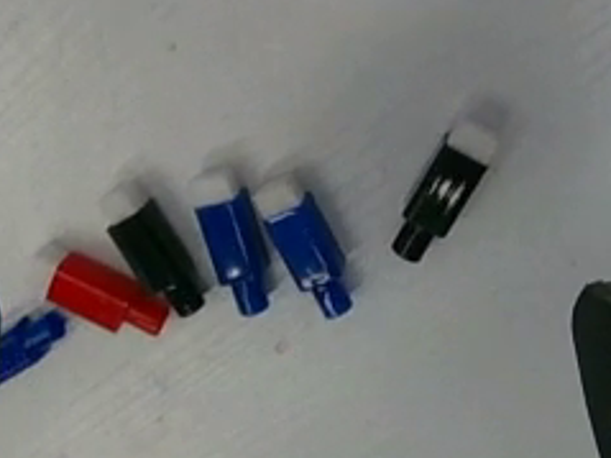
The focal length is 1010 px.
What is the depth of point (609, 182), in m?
0.259
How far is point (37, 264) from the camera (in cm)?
29.4
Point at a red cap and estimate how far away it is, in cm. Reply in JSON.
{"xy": [88, 290], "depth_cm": 28.1}
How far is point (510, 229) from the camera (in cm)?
26.7
